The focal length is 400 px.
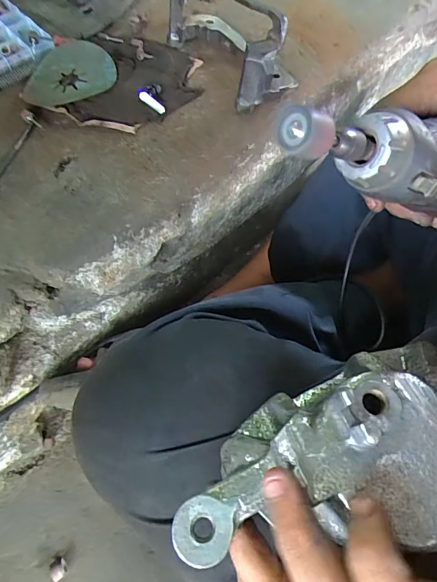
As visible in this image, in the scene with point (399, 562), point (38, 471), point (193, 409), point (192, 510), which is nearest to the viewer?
point (399, 562)

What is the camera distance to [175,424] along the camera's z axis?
257 mm

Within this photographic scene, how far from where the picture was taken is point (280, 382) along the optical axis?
10.66 inches

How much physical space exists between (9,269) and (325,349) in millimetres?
293

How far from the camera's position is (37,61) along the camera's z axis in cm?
49.3

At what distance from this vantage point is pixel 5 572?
0.420 m

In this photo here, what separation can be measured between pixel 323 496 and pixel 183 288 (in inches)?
16.35

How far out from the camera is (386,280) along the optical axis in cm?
48.1

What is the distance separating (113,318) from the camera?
46.5cm

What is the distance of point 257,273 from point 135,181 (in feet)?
0.612

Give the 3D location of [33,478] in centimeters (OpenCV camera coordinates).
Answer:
(-21.7, 22.0, 46.7)

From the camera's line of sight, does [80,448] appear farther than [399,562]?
Yes

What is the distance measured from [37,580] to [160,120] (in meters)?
0.505

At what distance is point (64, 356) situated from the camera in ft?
1.447

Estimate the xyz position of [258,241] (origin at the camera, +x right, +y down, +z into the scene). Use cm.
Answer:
(6.4, -7.8, 62.7)

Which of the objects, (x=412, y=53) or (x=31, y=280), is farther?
(x=412, y=53)

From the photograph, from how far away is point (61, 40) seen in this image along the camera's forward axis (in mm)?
489

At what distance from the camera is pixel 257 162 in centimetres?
43.8

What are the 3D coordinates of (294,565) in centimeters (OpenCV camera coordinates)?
(2.4, 8.8, 12.8)

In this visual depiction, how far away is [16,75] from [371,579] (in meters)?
0.583

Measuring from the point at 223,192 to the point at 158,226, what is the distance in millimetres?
83

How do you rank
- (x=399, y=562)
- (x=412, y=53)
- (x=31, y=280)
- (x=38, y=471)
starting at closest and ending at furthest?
(x=399, y=562), (x=31, y=280), (x=38, y=471), (x=412, y=53)
